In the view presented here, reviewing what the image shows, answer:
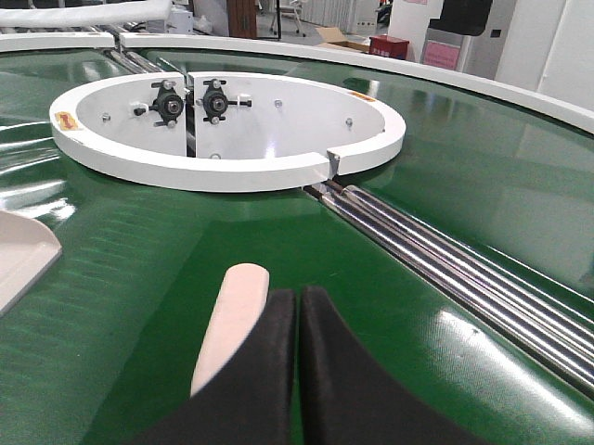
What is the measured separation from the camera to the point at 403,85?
4.607 feet

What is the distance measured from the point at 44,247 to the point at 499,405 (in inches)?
17.52

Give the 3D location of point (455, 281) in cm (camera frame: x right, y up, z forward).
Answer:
(17.5, -8.2, 50.3)

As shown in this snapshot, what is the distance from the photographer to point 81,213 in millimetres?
551

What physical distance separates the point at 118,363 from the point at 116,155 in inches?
13.29

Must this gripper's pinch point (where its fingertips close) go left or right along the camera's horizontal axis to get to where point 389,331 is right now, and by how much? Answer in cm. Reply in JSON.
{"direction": "right", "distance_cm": 8.6}

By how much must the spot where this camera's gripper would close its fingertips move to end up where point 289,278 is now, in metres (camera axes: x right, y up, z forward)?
(-0.006, -0.045, 0.357)

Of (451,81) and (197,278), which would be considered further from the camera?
(451,81)

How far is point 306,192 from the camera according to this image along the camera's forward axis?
0.663m

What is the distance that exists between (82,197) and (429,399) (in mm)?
467

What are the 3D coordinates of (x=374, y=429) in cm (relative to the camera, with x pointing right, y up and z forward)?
(1.0, -2.9, 6.0)

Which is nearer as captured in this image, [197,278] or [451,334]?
[451,334]

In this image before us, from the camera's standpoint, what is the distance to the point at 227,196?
62.3 cm

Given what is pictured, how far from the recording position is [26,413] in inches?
12.37

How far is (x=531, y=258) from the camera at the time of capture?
56.6 centimetres

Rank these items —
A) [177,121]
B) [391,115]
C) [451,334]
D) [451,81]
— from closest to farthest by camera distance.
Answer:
[451,334] < [391,115] < [177,121] < [451,81]

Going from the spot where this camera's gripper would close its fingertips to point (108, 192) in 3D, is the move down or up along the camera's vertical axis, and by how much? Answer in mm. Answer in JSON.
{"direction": "up", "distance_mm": 49}

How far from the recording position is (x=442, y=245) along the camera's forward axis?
0.571m

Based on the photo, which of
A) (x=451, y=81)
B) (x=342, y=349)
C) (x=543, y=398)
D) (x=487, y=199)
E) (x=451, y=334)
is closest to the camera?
(x=342, y=349)

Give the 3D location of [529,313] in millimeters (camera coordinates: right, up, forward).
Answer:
(236, -108, 465)

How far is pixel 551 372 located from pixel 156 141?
893 mm

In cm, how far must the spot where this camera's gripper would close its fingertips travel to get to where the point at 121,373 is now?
28.3

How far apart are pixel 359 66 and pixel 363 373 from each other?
162.4 centimetres

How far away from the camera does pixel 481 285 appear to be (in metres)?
0.501

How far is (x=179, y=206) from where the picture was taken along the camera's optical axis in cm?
58.7

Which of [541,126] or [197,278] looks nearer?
[197,278]

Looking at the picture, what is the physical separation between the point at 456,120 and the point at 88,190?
84.0cm
